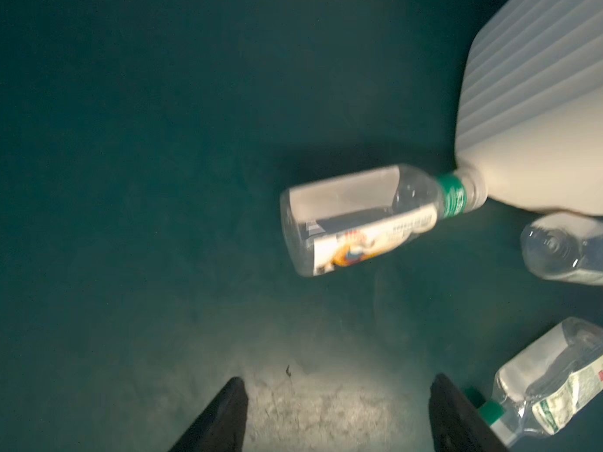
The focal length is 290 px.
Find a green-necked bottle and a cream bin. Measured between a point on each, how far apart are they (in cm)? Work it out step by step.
Green-necked bottle: pixel (377, 217), depth ~ 24.1 cm
Cream bin: pixel (581, 113), depth ~ 19.7 cm
Difference in the image plane ~ 14.7 cm
Depth difference = 24.1 - 19.7 = 4.4 cm
Distance = sqrt(difference in the image plane**2 + depth difference**2) = sqrt(14.7**2 + 4.4**2) = 15.3 cm
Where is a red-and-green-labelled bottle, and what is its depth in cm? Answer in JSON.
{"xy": [589, 249], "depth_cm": 30.2}
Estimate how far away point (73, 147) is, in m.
0.244
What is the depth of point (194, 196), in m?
0.268
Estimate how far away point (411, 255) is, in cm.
32.6
